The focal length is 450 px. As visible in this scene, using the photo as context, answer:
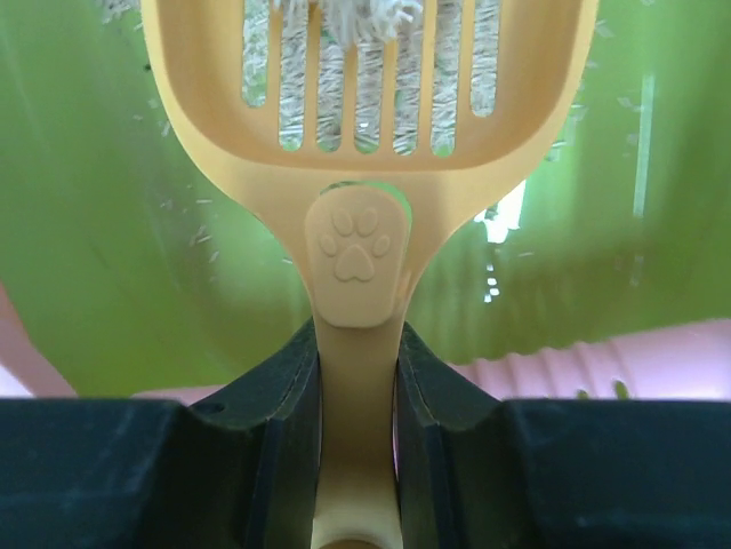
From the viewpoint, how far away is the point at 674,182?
0.626ft

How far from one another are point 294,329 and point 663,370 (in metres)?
0.16

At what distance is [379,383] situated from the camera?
10.9cm

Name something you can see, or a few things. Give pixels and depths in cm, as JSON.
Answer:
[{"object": "orange slotted scoop", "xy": [366, 69], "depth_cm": 12.8}]

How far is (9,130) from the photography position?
16.1 centimetres

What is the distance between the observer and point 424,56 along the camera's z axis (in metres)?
0.12

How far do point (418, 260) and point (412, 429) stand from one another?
45 millimetres

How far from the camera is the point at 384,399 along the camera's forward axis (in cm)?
10.9

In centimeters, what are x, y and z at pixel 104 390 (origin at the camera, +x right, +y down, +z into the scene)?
(-9.0, 4.0, 15.1)

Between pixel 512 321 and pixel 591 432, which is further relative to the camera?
pixel 512 321

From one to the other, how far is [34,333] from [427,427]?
0.421 ft

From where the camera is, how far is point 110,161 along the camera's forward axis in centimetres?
20.0

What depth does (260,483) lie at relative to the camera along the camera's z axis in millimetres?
60

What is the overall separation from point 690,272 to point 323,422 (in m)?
0.17

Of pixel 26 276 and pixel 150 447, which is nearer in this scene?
pixel 150 447

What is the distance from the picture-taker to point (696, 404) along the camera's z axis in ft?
0.11

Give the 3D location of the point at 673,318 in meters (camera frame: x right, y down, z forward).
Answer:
(0.140, 0.020, 0.203)

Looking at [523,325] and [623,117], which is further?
[523,325]
